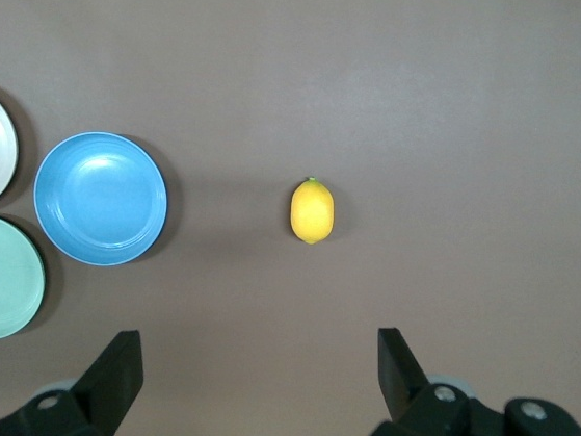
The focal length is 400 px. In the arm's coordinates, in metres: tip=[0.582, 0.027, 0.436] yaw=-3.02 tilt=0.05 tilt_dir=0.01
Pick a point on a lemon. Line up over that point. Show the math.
Lemon: pixel (313, 211)
Where the gripper would land: (292, 199)
Offset right in the picture ≈ 0.029 m
Offset up in the picture ≈ -0.014 m
Picture right, in the arm's axes = (cos(yaw), sin(yaw)) = (cos(-3.02), sin(-3.02)) = (-0.993, -0.121)
Picture up, in the arm's axes = (-sin(yaw), cos(yaw)) = (0.121, -0.993)
Move = offset right · picture right + offset up · picture up = 0.029 · (-0.993, -0.121) + (-0.014) · (0.121, -0.993) = (-0.030, 0.010) m
Target = tip + move = (0.582, 0.027) + (-0.030, 0.010) = (0.552, 0.037) m
Length of the move = √((-0.030)² + 0.010²) = 0.032 m
Lined up before moving (within 0.02 m)? 0.032 ≥ 0.02, so no
